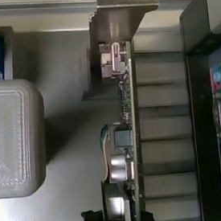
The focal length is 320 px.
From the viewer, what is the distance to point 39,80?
0.22 m

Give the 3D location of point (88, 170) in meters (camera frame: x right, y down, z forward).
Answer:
(-0.015, 0.040, 0.215)

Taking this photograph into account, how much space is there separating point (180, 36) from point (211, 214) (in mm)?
126

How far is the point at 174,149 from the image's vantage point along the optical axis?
227 millimetres

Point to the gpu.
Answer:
(128, 108)

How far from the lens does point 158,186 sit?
22.4 cm

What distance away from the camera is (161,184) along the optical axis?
22.4 centimetres

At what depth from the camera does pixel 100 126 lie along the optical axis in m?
0.22

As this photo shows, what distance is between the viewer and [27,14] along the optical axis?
22.7 cm

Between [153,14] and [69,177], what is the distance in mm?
134

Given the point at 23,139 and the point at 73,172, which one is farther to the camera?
the point at 73,172

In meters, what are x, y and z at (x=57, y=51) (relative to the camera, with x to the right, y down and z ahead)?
(-0.038, -0.042, 0.223)

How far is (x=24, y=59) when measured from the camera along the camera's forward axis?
0.22 meters

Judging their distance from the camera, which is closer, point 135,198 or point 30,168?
point 30,168

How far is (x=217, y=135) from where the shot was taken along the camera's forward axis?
0.696 ft

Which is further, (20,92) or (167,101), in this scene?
(167,101)

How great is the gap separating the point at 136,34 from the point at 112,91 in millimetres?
55

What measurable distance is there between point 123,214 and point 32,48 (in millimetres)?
143
